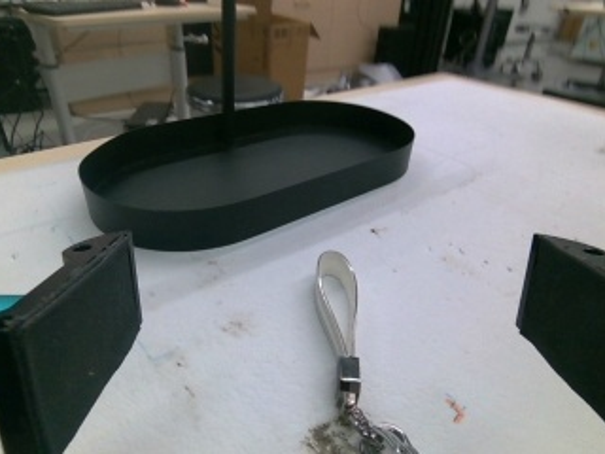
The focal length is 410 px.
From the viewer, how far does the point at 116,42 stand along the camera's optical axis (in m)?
2.055

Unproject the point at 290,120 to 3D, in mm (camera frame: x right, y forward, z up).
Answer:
(-14, 443, 116)

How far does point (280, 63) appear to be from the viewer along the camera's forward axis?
7.326 ft

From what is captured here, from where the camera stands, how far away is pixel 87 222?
278 millimetres

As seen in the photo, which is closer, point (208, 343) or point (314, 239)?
point (208, 343)

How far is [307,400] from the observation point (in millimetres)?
175

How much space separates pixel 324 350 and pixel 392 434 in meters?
0.050

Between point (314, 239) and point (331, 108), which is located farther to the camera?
point (331, 108)

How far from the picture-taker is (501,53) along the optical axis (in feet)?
12.540

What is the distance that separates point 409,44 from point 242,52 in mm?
1400

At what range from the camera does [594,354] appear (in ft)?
0.243

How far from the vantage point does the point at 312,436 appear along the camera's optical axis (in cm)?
16.2

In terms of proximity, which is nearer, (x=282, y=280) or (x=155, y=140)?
(x=282, y=280)

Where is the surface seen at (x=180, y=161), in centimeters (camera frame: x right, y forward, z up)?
(-11.0, 36.5, 5.9)

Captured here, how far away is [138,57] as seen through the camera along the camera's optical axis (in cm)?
199.1

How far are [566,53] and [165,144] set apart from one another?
4438mm

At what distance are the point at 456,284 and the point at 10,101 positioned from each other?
2888 millimetres
